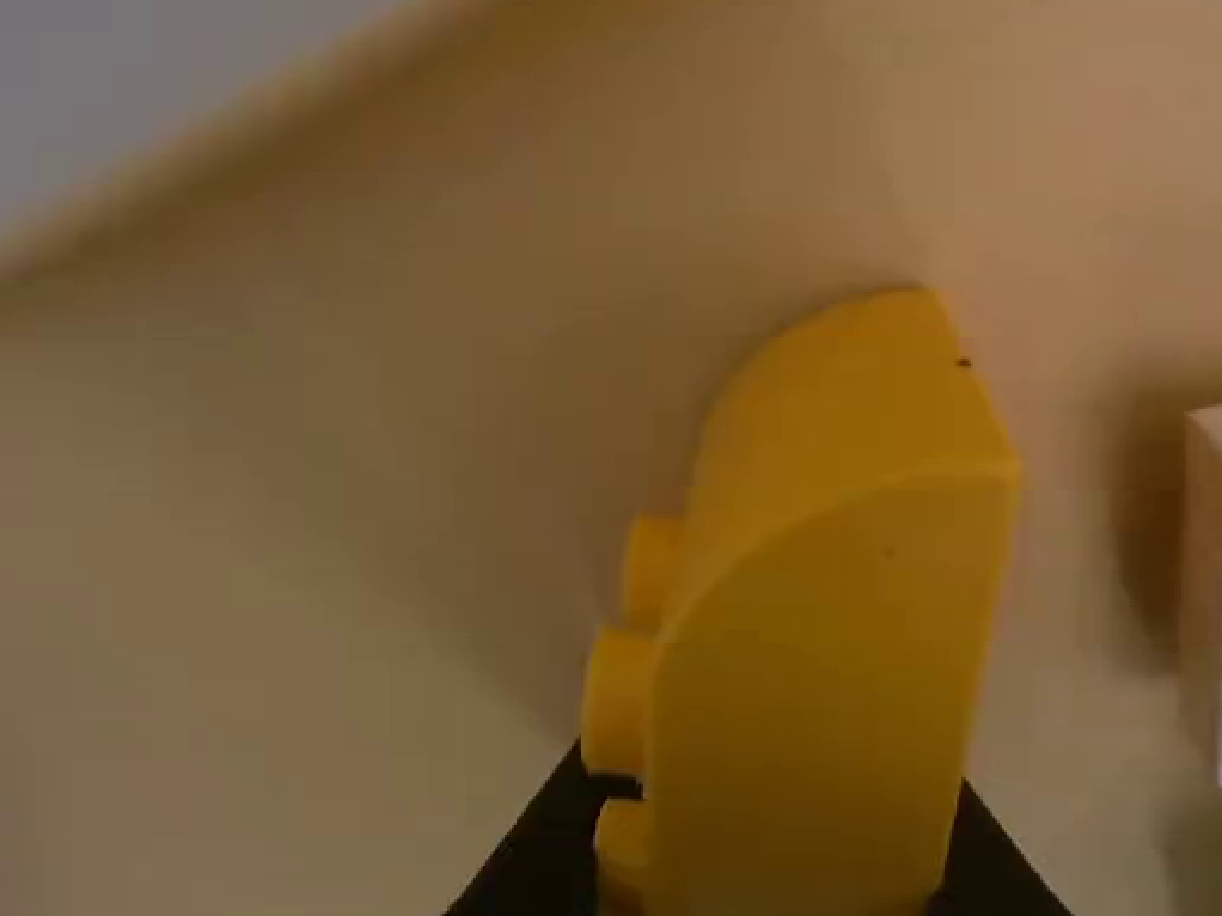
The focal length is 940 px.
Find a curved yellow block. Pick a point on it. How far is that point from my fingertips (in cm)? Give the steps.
Where the fingertips would meet: at (749, 761), depth ≈ 9.5 cm
Curved yellow block: at (833, 582), depth ≈ 5.0 cm
Ahead = object depth − fingertip depth = 5.0 − 9.5 = -4.5 cm
Right of the fingertips ≈ 0.4 cm
Down from the fingertips ≈ -2.6 cm
Distance = √(ahead² + right² + down²) = √((-4.5)² + 0.4² + (-2.6)²) = 5.2 cm
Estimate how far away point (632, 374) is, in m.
0.083
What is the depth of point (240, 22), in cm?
7.5
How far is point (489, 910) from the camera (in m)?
0.059
